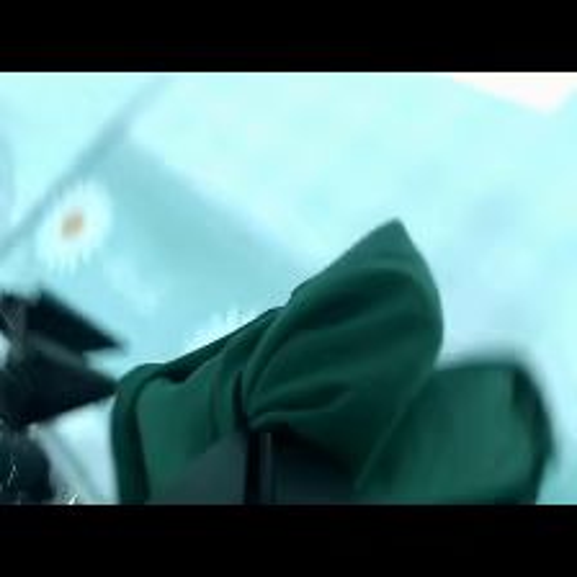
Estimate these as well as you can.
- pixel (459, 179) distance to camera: 53.0 centimetres
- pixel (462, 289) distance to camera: 49.1 centimetres
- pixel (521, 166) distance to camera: 50.9 centimetres
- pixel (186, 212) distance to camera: 66.8 centimetres
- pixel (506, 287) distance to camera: 47.5 centimetres
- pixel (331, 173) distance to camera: 59.6 centimetres
